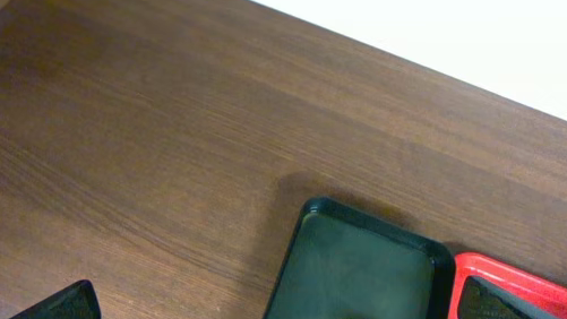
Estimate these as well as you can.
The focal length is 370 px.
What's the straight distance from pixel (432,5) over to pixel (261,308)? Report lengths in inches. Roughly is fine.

18 inches.

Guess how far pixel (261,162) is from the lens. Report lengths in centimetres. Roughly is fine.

49 centimetres.

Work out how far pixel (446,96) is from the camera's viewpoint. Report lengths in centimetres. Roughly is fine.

58 centimetres.

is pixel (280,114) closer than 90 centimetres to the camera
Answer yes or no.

Yes.

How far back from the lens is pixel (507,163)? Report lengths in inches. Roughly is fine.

21 inches.

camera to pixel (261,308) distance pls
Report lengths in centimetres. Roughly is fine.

41 centimetres.

